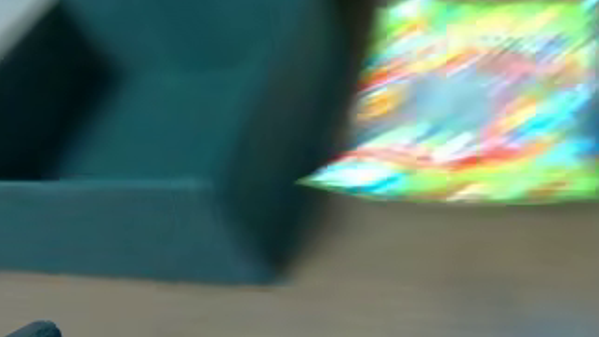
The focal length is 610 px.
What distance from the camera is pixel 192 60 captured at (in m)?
0.438

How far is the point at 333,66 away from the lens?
1.236 feet

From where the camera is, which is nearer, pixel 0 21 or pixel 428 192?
pixel 428 192

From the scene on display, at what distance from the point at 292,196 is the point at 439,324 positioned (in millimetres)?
99

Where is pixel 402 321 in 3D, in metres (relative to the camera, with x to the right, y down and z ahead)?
(0.046, 0.067, 0.263)

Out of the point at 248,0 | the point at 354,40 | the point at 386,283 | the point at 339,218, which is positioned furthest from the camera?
the point at 354,40

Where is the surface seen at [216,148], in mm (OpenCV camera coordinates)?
(-50, -13, 381)

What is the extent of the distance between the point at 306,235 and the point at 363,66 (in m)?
0.135

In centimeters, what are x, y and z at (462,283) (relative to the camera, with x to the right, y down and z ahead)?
(7.3, 5.2, 26.6)

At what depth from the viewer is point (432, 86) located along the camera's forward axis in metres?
0.336

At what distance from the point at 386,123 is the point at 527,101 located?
0.075m

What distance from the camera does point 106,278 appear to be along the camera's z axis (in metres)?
0.334

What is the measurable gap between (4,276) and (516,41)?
12.79 inches

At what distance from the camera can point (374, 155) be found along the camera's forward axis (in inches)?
12.06

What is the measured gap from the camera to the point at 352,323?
27.1cm

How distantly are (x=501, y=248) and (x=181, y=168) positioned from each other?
0.199m

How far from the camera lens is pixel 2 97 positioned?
1.272 ft

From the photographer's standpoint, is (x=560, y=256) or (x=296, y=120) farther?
(x=296, y=120)

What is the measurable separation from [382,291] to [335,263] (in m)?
0.029

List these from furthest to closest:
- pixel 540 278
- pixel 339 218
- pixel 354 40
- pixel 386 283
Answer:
1. pixel 354 40
2. pixel 339 218
3. pixel 386 283
4. pixel 540 278

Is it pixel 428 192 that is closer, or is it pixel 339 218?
pixel 428 192

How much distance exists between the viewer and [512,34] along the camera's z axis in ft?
1.145

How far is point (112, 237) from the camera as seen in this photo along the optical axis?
29.1 centimetres
